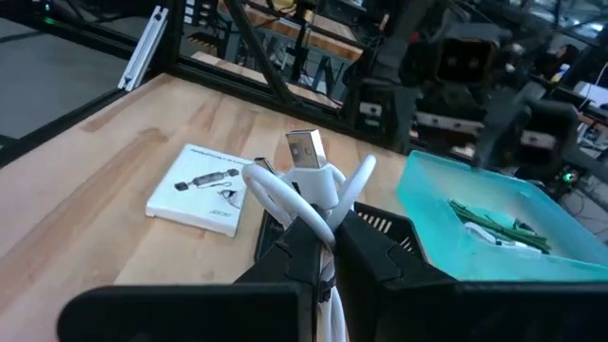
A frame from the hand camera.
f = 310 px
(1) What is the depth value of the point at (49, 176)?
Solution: 28.4 centimetres
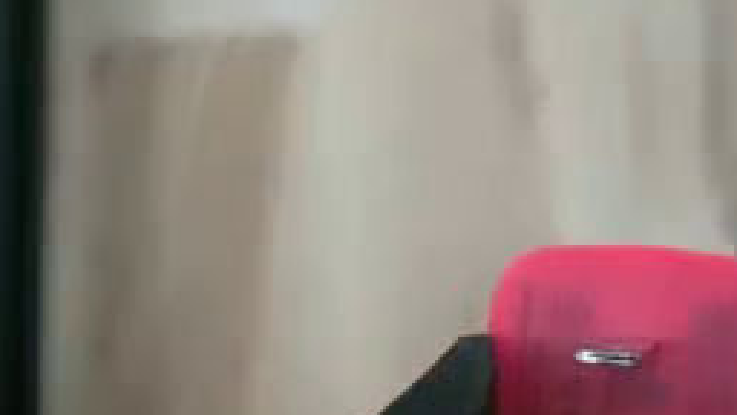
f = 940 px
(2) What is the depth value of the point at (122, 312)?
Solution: 17.9 centimetres
